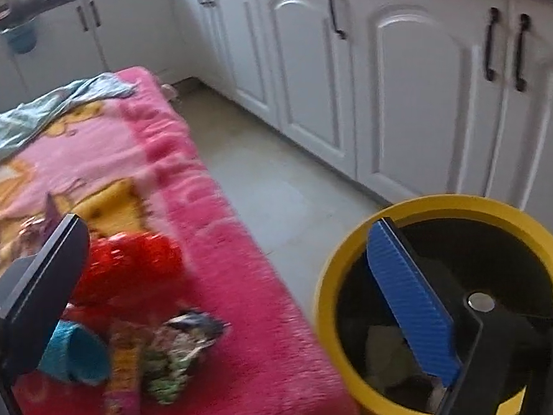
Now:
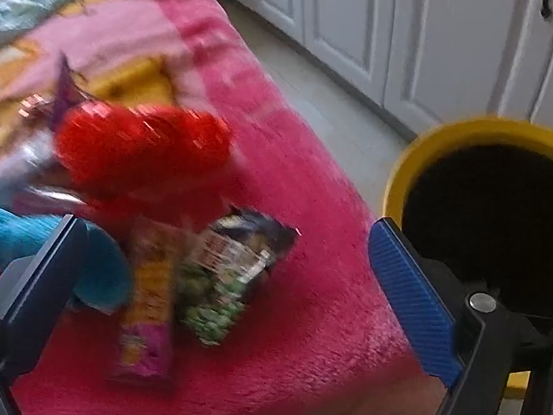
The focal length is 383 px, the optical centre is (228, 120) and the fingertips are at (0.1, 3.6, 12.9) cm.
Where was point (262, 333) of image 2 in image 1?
[202, 396]
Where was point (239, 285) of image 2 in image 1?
[185, 363]
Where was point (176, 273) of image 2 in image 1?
[142, 356]
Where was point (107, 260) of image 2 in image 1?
[92, 349]
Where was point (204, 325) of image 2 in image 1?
[161, 392]
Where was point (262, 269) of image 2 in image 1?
[199, 351]
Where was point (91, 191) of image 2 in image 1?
[77, 299]
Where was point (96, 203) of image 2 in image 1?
[82, 308]
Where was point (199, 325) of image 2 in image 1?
[159, 392]
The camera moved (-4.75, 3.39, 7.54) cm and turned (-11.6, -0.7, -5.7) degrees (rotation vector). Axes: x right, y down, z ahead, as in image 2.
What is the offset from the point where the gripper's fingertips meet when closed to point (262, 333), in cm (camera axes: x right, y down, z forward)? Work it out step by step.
Match in image 1: (202, 396)
Lens distortion: too large to triangulate
Depth by eye ~ 17.0 cm
Right of the camera ~ 1.7 cm
Down from the camera ~ 10.7 cm
From the fingertips = (right, down, depth) - fingertips = (1.7, 10.7, 17.0) - (0.1, 3.6, 12.9) = (1.6, 7.1, 4.1) cm
Would the fingertips close on that exact spot? no
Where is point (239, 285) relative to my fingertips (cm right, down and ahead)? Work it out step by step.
Match in image 1: (185, 363)
Lens distortion: too large to triangulate
Depth by eye ~ 17.7 cm
Right of the camera ~ 0.5 cm
Down from the camera ~ 8.2 cm
From the fingertips = (right, down, depth) - fingertips = (0.5, 8.2, 17.7) - (0.1, 3.6, 12.9) = (0.4, 4.6, 4.8) cm
Would the fingertips close on that exact spot? no
